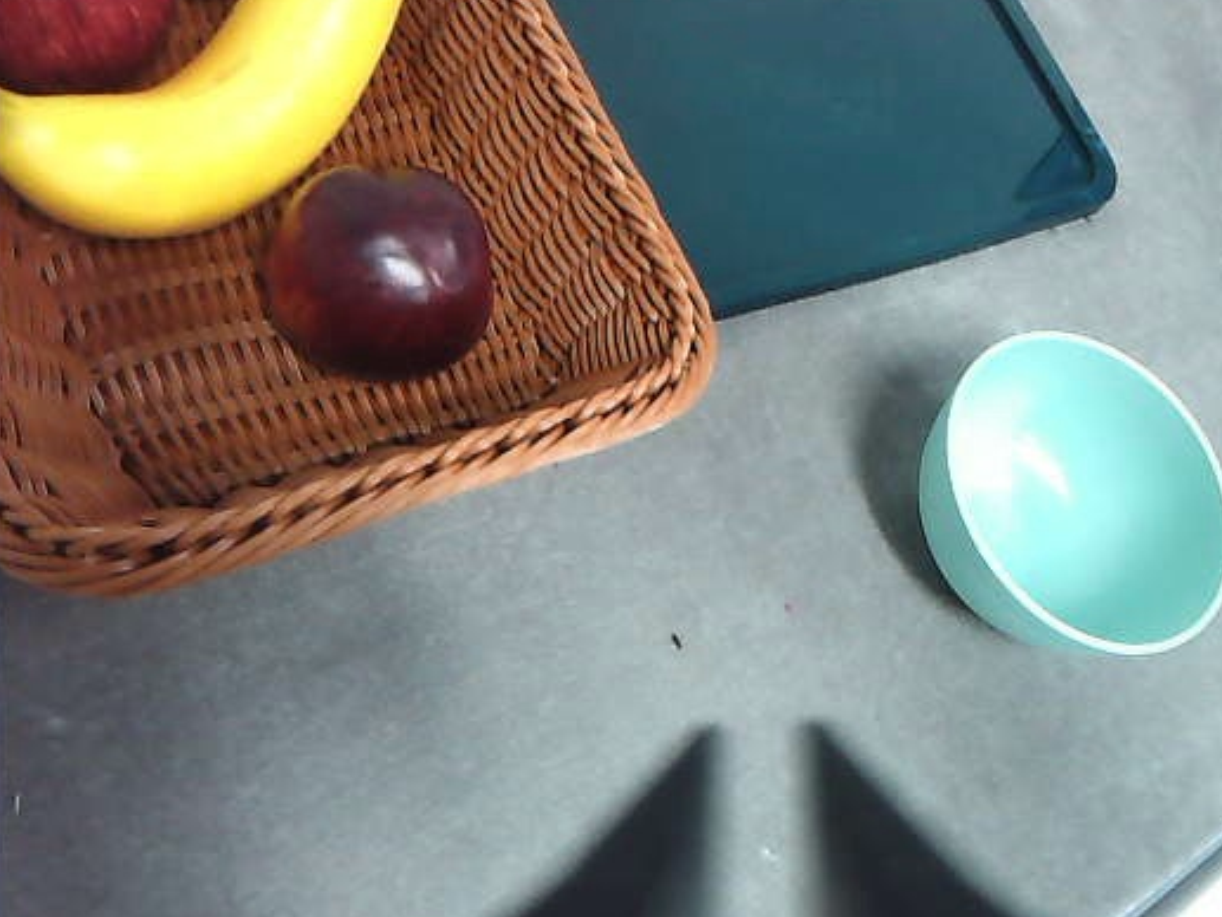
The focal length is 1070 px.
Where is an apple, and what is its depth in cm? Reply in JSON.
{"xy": [377, 270], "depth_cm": 28.3}
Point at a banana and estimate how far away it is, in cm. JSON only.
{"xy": [176, 157], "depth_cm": 29.3}
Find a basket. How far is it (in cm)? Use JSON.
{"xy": [171, 452], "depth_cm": 30.4}
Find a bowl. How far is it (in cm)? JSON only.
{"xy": [1074, 495], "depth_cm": 44.1}
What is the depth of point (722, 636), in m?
0.36
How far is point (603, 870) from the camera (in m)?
0.09
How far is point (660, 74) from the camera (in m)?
0.44
